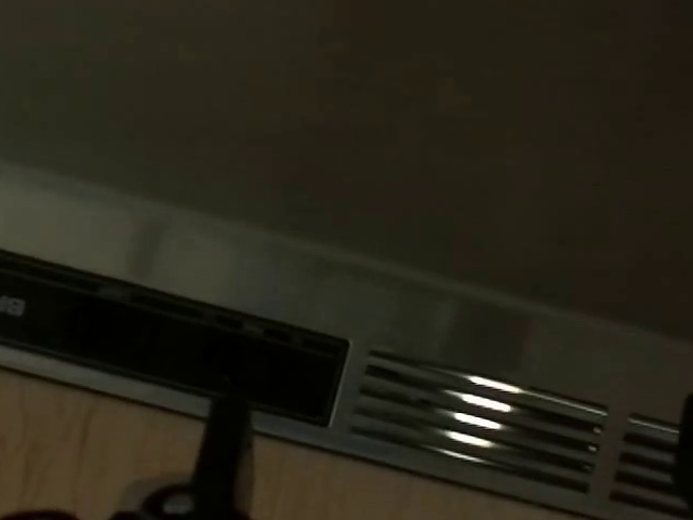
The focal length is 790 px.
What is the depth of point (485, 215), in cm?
21.8
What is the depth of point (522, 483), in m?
0.262
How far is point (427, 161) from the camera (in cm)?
20.0
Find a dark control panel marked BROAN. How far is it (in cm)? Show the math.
Position in the image: (121, 323)
Endpoints: (112, 371), (134, 285)
Apparent size = sqrt((134 - 112)^2 + (371 - 285)^2) = 89 px
True size: about 2.9 cm
Depth = focal length * true size / apparent size = 790 * 2.9 / 89 = 25.7 cm
